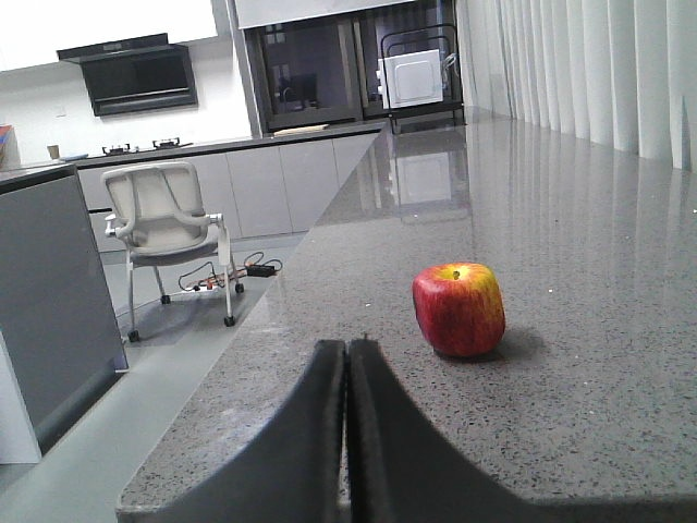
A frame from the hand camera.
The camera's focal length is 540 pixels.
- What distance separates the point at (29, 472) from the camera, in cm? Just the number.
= 179.5
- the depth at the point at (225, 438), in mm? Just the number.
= 357
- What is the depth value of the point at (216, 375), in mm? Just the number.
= 447
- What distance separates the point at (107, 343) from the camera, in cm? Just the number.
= 232.3
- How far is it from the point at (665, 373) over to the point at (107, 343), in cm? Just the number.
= 235.0
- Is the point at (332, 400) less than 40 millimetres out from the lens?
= no
